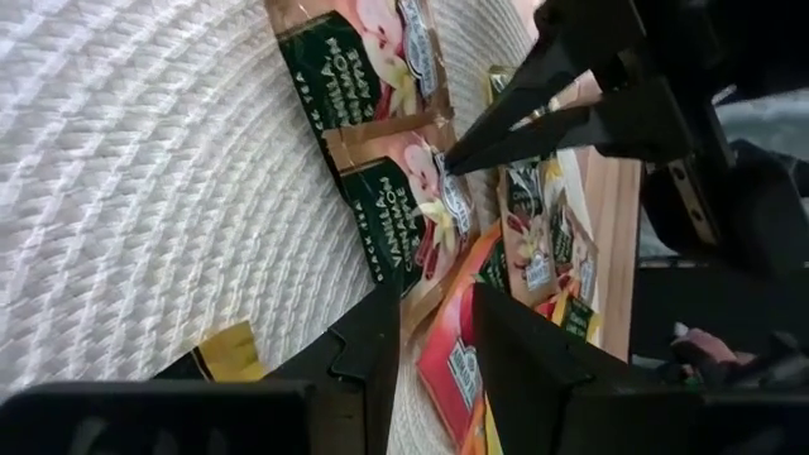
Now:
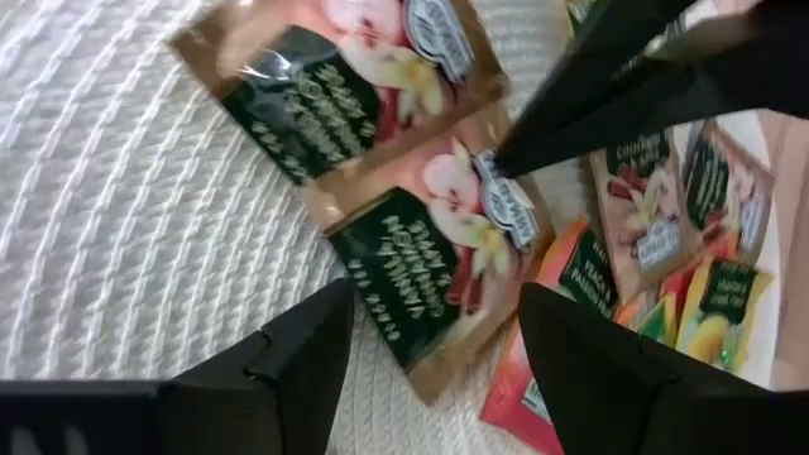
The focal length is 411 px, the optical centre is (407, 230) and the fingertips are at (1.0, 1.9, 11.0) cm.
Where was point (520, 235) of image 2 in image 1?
[461, 224]
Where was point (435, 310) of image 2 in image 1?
[408, 264]
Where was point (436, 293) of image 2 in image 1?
[410, 250]
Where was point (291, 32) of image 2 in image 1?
[333, 14]
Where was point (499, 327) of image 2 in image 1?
[442, 298]
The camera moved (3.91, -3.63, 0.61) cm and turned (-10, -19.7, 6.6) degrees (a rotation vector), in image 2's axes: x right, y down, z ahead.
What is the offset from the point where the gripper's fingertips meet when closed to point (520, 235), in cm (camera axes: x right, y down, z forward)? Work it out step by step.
In image 1: (461, 224)
Lens distortion: small
With the camera's turn undone = (461, 224) rotated by (10, 19.7, -6.6) degrees = (615, 130)
Parallax in y = 130 - 235 = -105 px
Pixels from centre = 130 - 230 = -100 px
Depth = (focal length * move down - pixels from centre * move ahead) / parallax = (411 * (-3.63) - (-100) * 0.61) / (-105) = (-1491.93 - (-61)) / (-105) = -1430.93 / (-105) = 13.6 cm
Right of the camera = (x - centre x) * depth / focal length = (520 - 407) * 13.6 / 411 = 3.7 cm
Down from the camera = (y - centre y) * depth / focal length = (235 - 230) * 13.6 / 411 = 0.2 cm
Offset = (right, down, depth) - fingertips = (3.7, 0.2, 13.6) - (1.0, 1.9, 11.0) = (2.7, -1.7, 2.6) cm
Would the fingertips close on that exact spot? no
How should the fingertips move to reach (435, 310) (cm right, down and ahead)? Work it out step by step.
In image 1: (408, 264)
Lens distortion: small
With the camera's turn undone = (408, 264) rotated by (10, 19.7, -6.6) degrees = (555, 182)
Parallax in y = 182 - 310 = -128 px
Pixels from centre = 182 - 230 = -48 px
Depth = (focal length * move down - pixels from centre * move ahead) / parallax = (411 * (-3.63) - (-48) * 0.61) / (-128) = (-1491.93 - (-29.28)) / (-128) = -1462.65 / (-128) = 11.4 cm
Right of the camera = (x - centre x) * depth / focal length = (435 - 407) * 11.4 / 411 = 0.8 cm
Down from the camera = (y - centre y) * depth / focal length = (310 - 230) * 11.4 / 411 = 2.2 cm
Offset = (right, down, depth) - fingertips = (0.8, 2.2, 11.4) - (1.0, 1.9, 11.0) = (-0.2, 0.3, 0.4) cm
Would the fingertips close on that exact spot? yes
